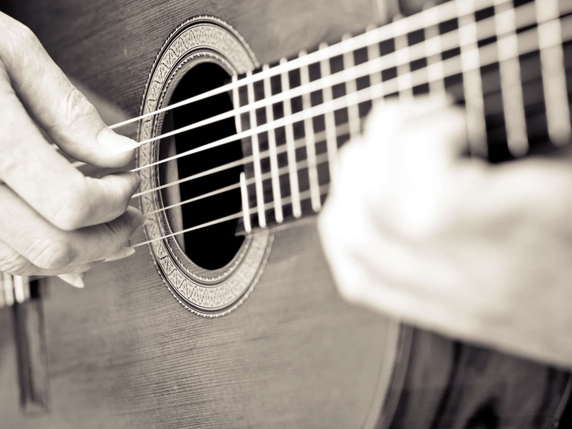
**Question:** which one closer to camera, the guitar sound hole or point x=508, y=210?
**Answer:** point x=508, y=210

**Question:** which one closer to camera, point x=541, y=315 or point x=230, y=375?
**Answer:** point x=541, y=315

**Question:** Please report the distance between the lens and point x=264, y=400. Report lengths in millimeters.
**Answer:** 377 mm

**Question:** how far away is point x=508, y=210 from the guitar sound hole at pixel x=195, y=164
Report lengths in millimeters.
**Answer:** 160 mm

**Question:** Tell me the distance between point x=264, y=400 and point x=230, y=375. Report lengths in millimeters.
**Answer:** 19 mm

